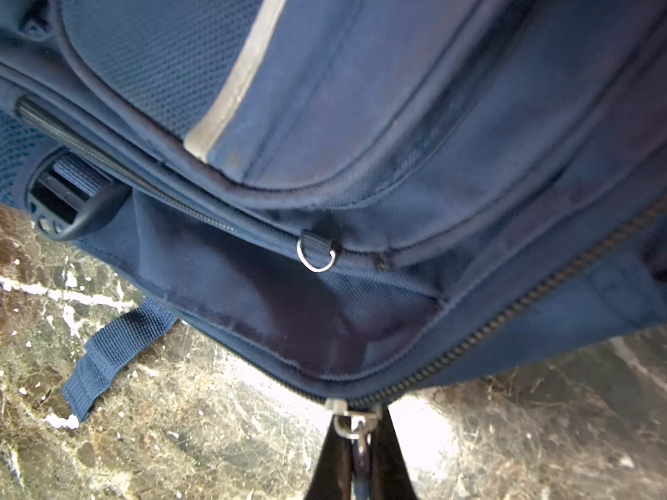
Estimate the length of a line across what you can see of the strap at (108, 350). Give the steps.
Actual span ≈ 2.4 cm
Opposite edges: (93, 336), (124, 366)
Apparent span = √((124 − 93)² + (366 − 336)²) = 43 px
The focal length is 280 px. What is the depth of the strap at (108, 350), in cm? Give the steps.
Depth = focal length × actual span / apparent span = 280 × 2.4 / 43 = 15.6 cm
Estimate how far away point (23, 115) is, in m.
0.10
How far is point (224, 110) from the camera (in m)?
0.08
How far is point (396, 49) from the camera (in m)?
0.07
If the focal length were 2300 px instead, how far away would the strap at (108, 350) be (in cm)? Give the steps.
Depth = focal length × actual span / apparent span = 2300 × 2.4 / 43 = 128.4 cm
